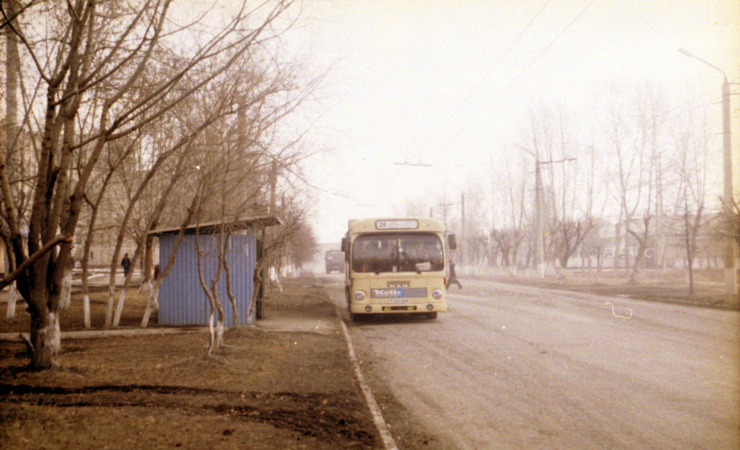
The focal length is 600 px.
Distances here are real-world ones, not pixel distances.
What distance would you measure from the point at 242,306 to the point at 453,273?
18021mm

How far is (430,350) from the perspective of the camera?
11.0 meters

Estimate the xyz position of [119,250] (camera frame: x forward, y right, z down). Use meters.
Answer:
(14.21, -5.93, 0.60)

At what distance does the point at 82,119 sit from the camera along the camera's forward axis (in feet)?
35.1

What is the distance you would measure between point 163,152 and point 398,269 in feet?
23.2

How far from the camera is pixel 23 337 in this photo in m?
7.21

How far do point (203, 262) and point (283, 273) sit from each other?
35076 mm

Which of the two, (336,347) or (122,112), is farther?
(336,347)

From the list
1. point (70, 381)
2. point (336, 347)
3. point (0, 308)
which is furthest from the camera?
point (0, 308)

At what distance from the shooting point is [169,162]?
39.4ft

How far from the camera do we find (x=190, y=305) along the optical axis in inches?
575

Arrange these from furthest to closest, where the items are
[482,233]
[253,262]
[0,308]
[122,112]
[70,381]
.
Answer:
[482,233]
[0,308]
[253,262]
[122,112]
[70,381]

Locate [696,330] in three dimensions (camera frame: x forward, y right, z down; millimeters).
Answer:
(12625, 6852, 2225)

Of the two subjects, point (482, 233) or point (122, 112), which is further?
point (482, 233)

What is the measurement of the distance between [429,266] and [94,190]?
1113 cm

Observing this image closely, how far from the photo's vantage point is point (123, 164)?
47.2 feet

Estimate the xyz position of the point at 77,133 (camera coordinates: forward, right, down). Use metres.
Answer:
(13.02, -6.32, -1.98)

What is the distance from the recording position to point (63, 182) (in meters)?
7.39

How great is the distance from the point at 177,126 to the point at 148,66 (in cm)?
233

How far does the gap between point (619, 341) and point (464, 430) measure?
655 cm

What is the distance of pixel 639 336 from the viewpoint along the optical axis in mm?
11891

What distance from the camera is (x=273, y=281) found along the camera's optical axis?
106 ft

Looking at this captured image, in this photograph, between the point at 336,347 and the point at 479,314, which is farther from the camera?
the point at 479,314
